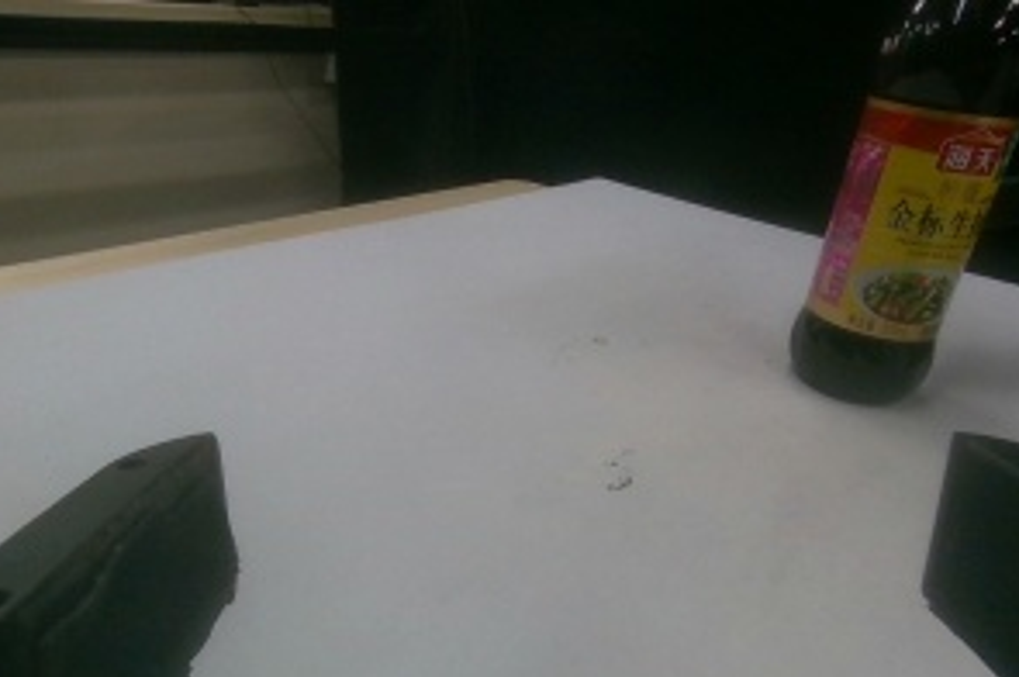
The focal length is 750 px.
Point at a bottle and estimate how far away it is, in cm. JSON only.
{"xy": [951, 94], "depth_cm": 29.2}
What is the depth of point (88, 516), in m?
0.07
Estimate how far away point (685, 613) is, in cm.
22.3
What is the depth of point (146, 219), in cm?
157.0
